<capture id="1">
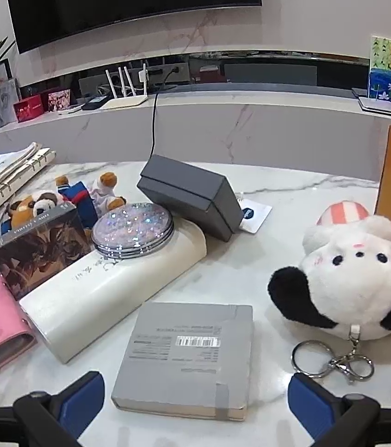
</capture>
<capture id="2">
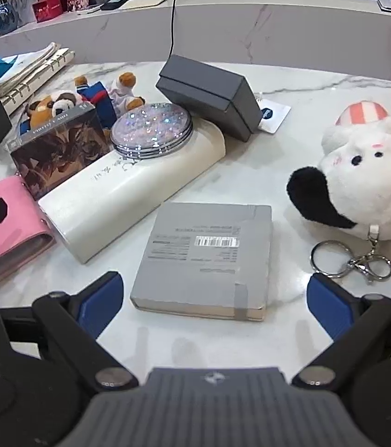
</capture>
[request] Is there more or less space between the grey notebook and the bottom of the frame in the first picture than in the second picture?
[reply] Less
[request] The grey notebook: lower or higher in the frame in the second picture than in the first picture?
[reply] Higher
